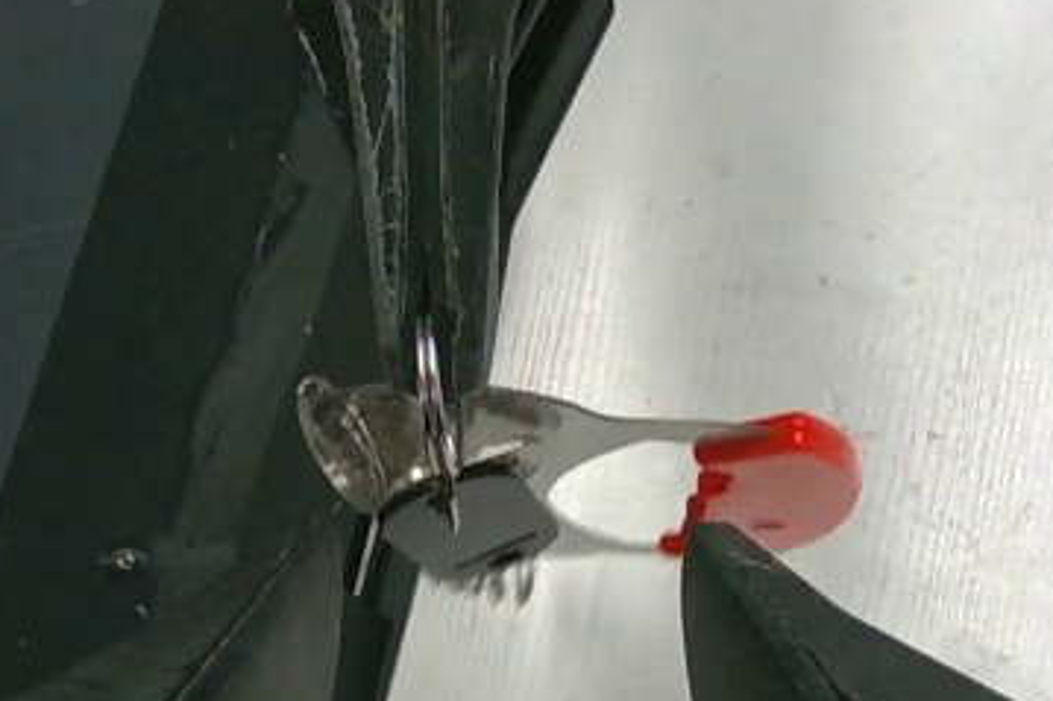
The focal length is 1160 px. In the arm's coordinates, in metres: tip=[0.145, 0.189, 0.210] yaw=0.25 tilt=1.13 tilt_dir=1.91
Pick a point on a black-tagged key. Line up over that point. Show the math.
Black-tagged key: at (505, 526)
Where the gripper would land: (511, 553)
Offset right in the picture ≈ -0.001 m
Offset up in the picture ≈ 0.003 m
Picture right, in the arm's axes = (cos(yaw), sin(yaw)) = (cos(0.25), sin(0.25)) = (0.969, 0.247)
Picture up, in the arm's axes = (-sin(yaw), cos(yaw)) = (-0.247, 0.969)
Move = offset right × picture right + offset up × picture up = -0.001 × (0.969, 0.247) + 0.003 × (-0.247, 0.969) = (-0.002, 0.003) m
New position = tip + move = (0.145, 0.189) + (-0.002, 0.003) = (0.143, 0.192) m
Length of the move = √((-0.002)² + 0.003²) = 0.004 m
Lined up to begin with (within 0.02 m)? 0.004 < 0.02, so yes
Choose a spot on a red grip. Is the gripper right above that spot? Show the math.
Red grip: at (778, 479)
Where the gripper would land: (511, 553)
Offset right in the picture ≈ 0.036 m
Offset up in the picture ≈ 0.015 m
Picture right, in the arm's axes = (cos(yaw), sin(yaw)) = (cos(0.25), sin(0.25)) = (0.969, 0.247)
Picture up, in the arm's axes = (-sin(yaw), cos(yaw)) = (-0.247, 0.969)
Move = offset right × picture right + offset up × picture up = 0.036 × (0.969, 0.247) + 0.015 × (-0.247, 0.969) = (0.031, 0.023) m
New position = tip + move = (0.145, 0.189) + (0.031, 0.023) = (0.176, 0.212) m
Length of the move = √(0.031² + 0.023²) = 0.039 m
Lined up (within 0.02 m)? 0.039 ≥ 0.02, so no
